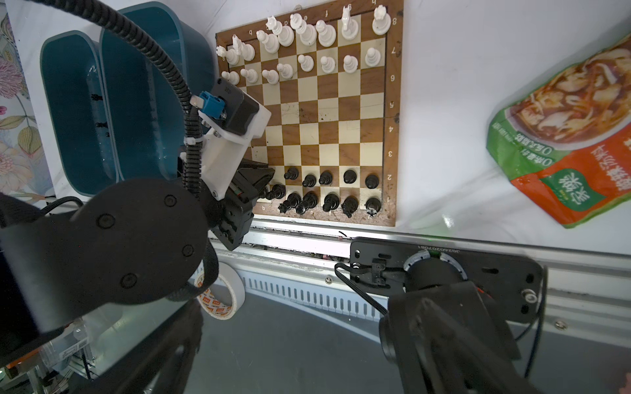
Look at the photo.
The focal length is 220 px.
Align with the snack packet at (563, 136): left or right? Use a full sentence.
To line up with the snack packet at (563, 136), the gripper must shift right.
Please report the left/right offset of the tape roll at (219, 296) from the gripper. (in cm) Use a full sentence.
I need to move sideways to line up with the tape roll at (219, 296), and the move is 16.6 cm left.
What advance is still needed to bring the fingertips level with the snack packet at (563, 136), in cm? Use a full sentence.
The approach depth from the fingertips to the snack packet at (563, 136) is about 13.1 cm.
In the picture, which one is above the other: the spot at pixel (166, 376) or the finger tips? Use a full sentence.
The finger tips appear above the spot at pixel (166, 376) in the picture.
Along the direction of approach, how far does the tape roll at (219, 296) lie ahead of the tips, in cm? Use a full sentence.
Looking down the gripper's axis, the fingertips are behind the tape roll at (219, 296) by 22.7 cm.
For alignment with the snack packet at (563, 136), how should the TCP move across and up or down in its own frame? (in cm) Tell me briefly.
Move 23.1 cm right and 3.7 cm up.
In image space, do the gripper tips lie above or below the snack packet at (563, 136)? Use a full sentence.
In the frame, the gripper tips are below the snack packet at (563, 136).
